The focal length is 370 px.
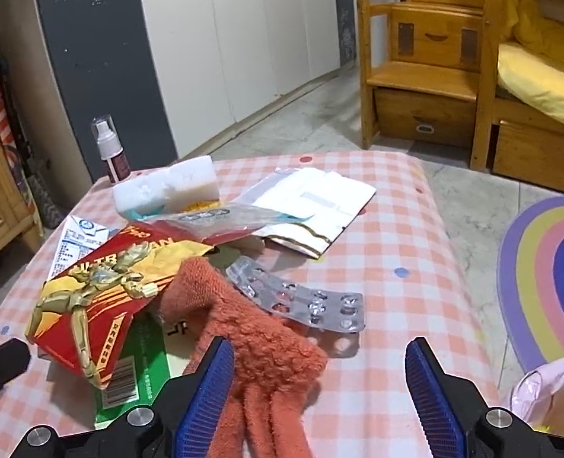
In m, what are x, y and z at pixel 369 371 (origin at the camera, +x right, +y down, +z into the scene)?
(0.051, 0.086, 0.203)

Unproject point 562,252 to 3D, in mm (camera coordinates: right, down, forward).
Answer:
(765, 52, 787)

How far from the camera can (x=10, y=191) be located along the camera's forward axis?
973 mm

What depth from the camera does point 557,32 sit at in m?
1.40

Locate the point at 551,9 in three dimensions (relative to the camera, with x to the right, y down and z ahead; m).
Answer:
(1.626, -1.445, 1.520)

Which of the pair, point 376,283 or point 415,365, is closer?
point 415,365

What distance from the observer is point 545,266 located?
2.496 ft

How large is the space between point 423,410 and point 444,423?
0.68 inches

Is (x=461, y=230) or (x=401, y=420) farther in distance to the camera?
(x=461, y=230)

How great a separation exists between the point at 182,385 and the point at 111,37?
4.072 feet

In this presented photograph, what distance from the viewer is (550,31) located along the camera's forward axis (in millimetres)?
1404

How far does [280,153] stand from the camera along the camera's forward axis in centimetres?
147.0

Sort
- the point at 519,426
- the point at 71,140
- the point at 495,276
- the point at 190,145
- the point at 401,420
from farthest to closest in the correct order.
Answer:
the point at 190,145 > the point at 71,140 > the point at 495,276 > the point at 401,420 > the point at 519,426

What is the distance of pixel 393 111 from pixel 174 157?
87.6cm

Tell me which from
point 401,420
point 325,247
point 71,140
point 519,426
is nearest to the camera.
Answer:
point 519,426

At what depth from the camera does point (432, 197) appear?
383 mm

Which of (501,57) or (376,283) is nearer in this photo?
(376,283)

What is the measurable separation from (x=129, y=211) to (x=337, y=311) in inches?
8.10

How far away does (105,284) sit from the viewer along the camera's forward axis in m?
0.20

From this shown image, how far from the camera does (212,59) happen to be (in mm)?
1410

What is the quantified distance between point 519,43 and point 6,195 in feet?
7.63

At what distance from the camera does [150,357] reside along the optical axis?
0.20 metres

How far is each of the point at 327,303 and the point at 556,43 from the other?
209.7 centimetres
